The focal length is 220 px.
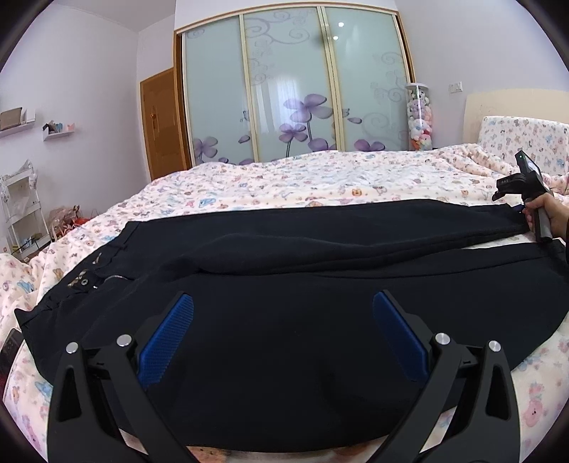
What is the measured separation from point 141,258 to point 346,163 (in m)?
0.98

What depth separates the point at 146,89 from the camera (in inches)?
88.69

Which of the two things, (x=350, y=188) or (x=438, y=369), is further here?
(x=350, y=188)

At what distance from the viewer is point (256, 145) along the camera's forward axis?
208.6 cm

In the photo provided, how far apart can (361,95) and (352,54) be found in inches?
19.14

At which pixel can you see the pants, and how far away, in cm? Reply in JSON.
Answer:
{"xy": [302, 285], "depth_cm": 20.8}

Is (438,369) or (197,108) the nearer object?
(438,369)

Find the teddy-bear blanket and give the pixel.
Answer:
(320,178)

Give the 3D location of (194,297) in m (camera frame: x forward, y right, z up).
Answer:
(0.197, -0.089, -0.064)

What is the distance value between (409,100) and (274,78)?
1358mm

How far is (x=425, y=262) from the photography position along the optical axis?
8.84 inches

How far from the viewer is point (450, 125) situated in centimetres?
128.7

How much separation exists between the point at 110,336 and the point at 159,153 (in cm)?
328.8

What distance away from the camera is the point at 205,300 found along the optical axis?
195 mm

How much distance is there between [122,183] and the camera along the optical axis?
228.2 centimetres

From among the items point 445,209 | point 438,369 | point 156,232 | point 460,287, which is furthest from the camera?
point 156,232

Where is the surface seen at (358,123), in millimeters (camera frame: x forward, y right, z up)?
(1908, 748, 1107)

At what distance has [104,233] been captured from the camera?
0.42m

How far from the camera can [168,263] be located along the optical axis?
0.24m
